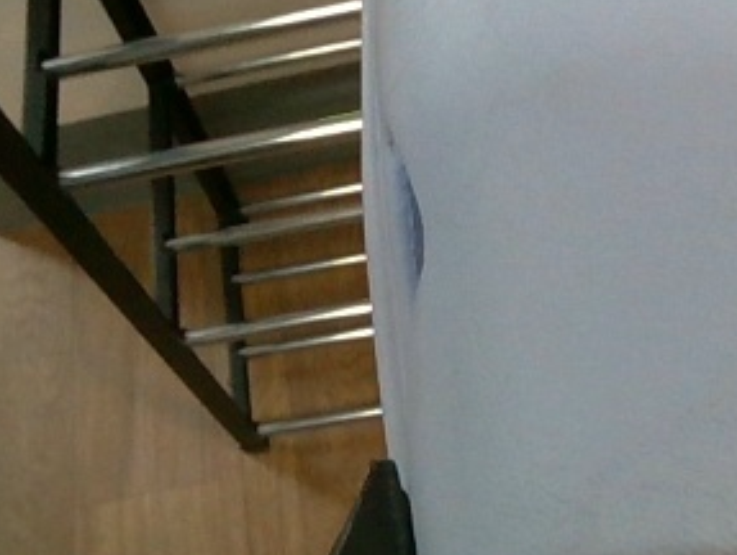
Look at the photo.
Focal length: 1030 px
(1) Estimate depth: the spot at pixel (57, 548). Report lengths in cm. Roughly is fine.
Solution: Approx. 69 cm
(2) Estimate depth: the spot at pixel (604, 70). Report lengths in cm. Roughly is fine.
Solution: Approx. 9 cm
(3) Estimate depth: the spot at pixel (204, 525). Report lengths in cm. Roughly is fine.
Solution: Approx. 67 cm
(4) Estimate depth: the spot at pixel (432, 165). Report lengths in cm. Roughly is fine.
Solution: Approx. 9 cm
(5) Estimate depth: the spot at pixel (435, 337). Report lengths in cm. Roughly is fine.
Solution: Approx. 8 cm
(6) Estimate depth: the spot at pixel (491, 271). Report lengths in cm. Roughly is fine.
Solution: Approx. 8 cm
